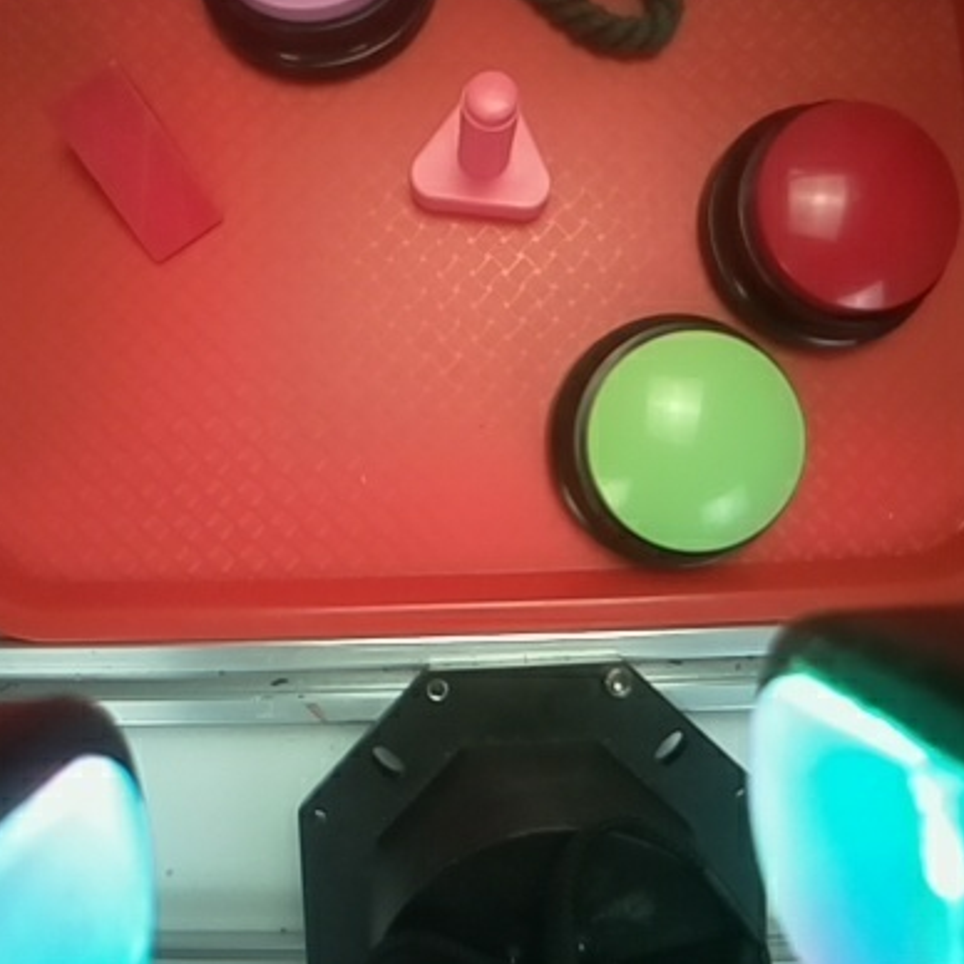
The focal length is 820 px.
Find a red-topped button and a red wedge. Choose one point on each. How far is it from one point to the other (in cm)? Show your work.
Red-topped button: pixel (848, 207), depth ~ 26.2 cm
Red wedge: pixel (135, 165), depth ~ 28.6 cm
Difference in the image plane ~ 24.3 cm
Depth difference = 28.6 - 26.2 = 2.4 cm
Total distance = sqrt(difference in the image plane**2 + depth difference**2) = sqrt(24.3**2 + 2.4**2) = 24.4 cm
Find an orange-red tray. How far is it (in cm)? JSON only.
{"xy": [326, 518], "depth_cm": 29.3}
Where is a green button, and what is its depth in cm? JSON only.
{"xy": [691, 433], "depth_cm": 26.0}
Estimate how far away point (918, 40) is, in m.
0.298
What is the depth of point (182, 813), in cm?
28.7
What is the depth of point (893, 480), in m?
0.295
